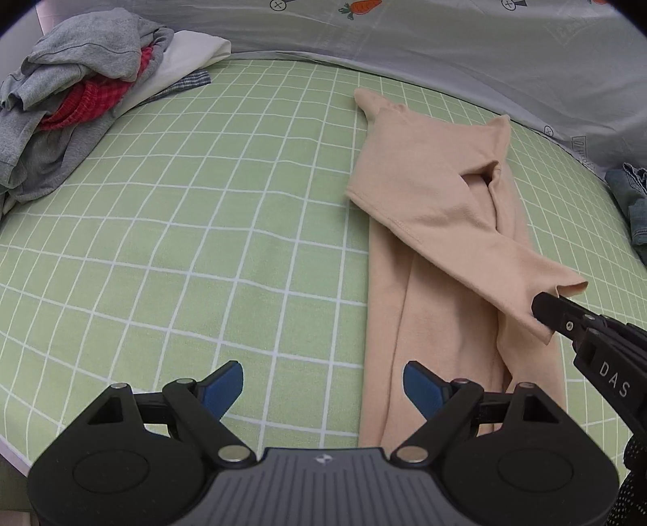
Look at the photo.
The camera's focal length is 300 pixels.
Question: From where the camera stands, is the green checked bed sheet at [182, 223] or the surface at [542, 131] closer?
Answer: the green checked bed sheet at [182, 223]

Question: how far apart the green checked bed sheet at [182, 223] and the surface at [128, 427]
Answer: 20.9cm

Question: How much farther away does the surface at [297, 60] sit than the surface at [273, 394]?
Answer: 23.7cm

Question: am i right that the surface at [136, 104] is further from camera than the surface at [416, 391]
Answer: yes

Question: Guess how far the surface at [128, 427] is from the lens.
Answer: 6.1cm

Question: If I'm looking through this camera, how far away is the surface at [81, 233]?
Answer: 21.8cm

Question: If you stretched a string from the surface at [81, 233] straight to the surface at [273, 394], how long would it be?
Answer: 23.7cm

